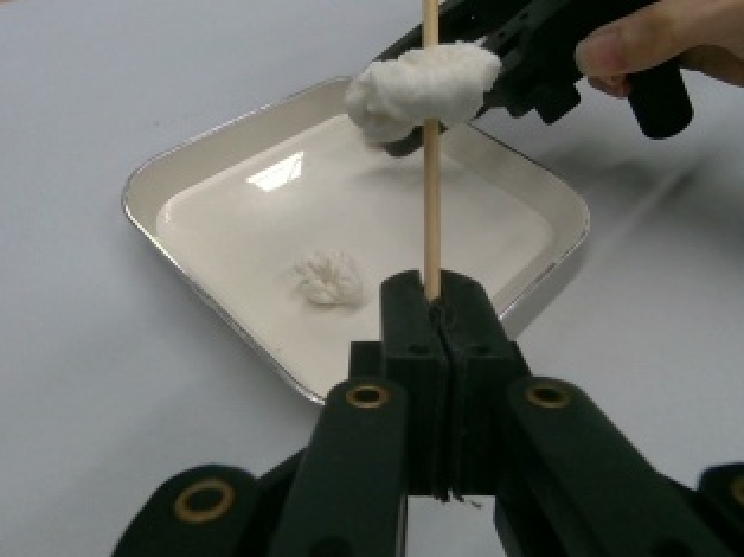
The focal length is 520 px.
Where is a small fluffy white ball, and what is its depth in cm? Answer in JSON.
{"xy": [328, 269], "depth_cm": 18.7}
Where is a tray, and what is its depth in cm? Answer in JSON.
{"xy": [276, 190], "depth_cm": 23.2}
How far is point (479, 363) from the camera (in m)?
0.077
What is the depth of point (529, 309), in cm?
20.2
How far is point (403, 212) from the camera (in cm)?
22.9
